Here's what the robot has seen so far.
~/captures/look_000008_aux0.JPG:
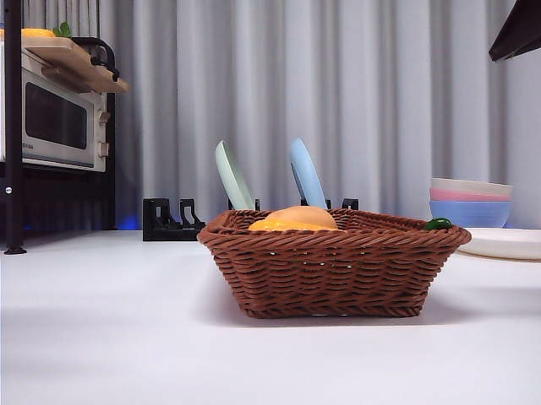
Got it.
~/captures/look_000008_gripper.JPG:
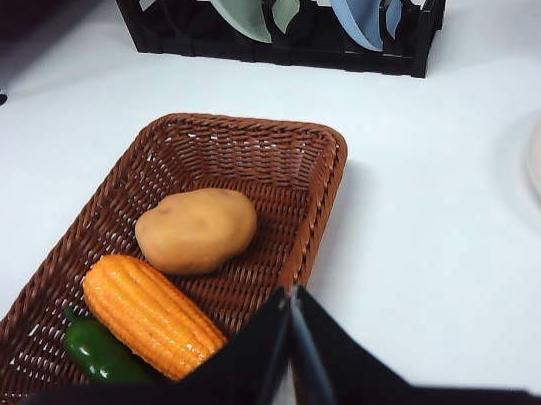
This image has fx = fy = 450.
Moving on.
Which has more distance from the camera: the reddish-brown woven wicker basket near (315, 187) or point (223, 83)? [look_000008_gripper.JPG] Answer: point (223, 83)
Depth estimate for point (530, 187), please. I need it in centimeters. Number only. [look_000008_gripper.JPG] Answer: 39.6
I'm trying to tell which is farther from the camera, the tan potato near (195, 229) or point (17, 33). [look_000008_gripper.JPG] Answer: point (17, 33)
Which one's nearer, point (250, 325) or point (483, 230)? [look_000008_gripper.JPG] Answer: point (250, 325)
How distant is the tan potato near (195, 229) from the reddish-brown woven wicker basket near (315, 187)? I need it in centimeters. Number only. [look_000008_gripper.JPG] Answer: 10.4
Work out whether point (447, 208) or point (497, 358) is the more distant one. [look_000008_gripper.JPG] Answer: point (447, 208)
